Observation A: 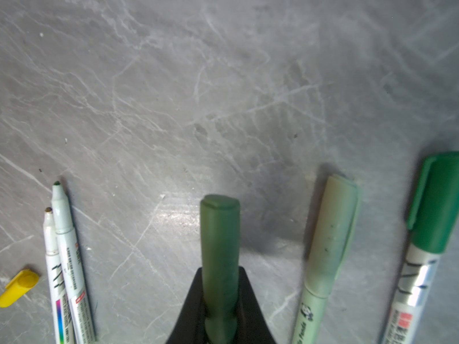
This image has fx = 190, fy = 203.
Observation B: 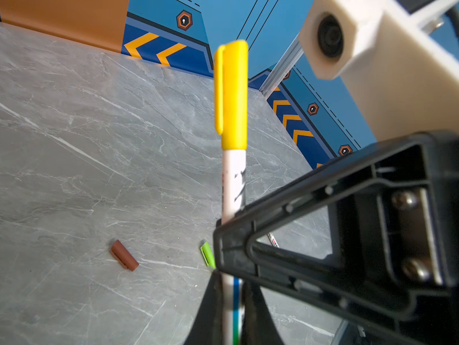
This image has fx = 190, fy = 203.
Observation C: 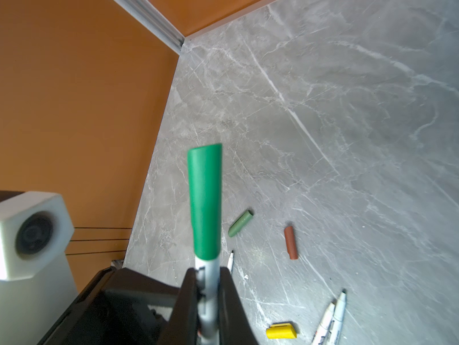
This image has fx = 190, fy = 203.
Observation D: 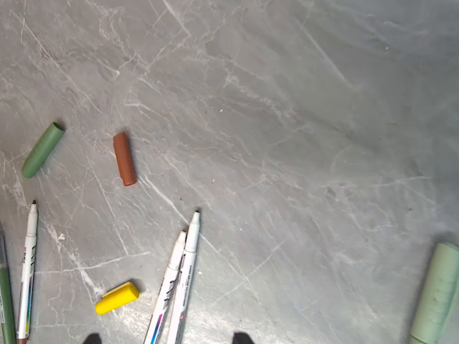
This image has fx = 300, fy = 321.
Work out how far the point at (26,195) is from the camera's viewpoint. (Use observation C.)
It's roughly 90 mm from the lens.
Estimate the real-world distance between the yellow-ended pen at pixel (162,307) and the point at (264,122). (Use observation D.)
Estimated: 158 mm.
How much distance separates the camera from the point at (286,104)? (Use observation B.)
Roughly 821 mm from the viewpoint.
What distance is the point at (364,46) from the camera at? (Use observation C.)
295 mm.
